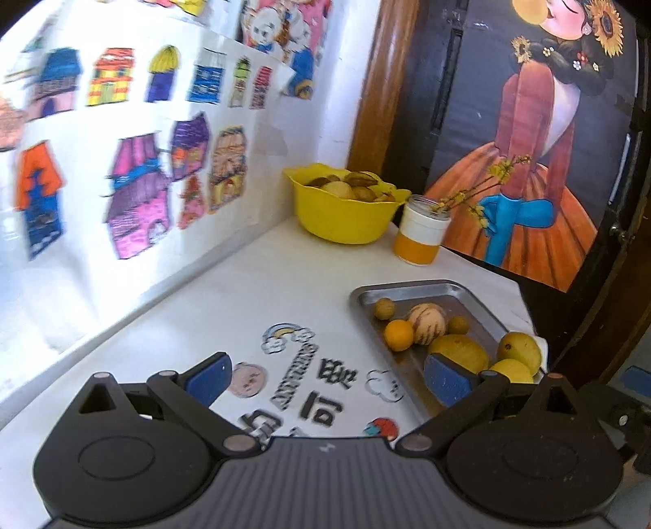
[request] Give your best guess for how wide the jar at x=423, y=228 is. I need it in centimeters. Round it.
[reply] 8 centimeters
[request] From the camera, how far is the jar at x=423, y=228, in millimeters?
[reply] 456 millimeters
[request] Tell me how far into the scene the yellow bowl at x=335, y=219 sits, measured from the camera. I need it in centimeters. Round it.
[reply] 45 centimeters
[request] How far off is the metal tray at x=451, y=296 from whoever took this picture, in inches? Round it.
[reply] 17 inches
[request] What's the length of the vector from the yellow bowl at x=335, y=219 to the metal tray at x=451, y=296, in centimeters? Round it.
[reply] 21 centimeters
